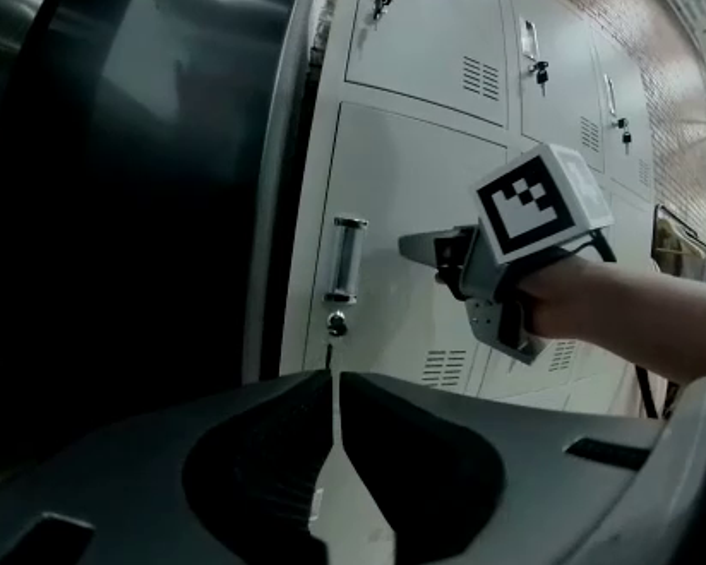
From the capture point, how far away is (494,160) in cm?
33.1

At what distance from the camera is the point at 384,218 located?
31.3 centimetres

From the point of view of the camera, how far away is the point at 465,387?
390 millimetres

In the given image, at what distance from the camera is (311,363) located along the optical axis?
1.083 feet

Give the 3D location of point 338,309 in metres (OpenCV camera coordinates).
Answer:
(-0.018, 0.033, 0.323)

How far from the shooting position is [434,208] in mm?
324

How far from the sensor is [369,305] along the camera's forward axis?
33.0 cm

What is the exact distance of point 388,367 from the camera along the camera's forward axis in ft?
1.156

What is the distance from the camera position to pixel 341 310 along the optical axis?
324 millimetres

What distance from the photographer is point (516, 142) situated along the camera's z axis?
33.7 cm

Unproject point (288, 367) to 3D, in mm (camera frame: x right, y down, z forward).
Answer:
(-80, 110, 325)
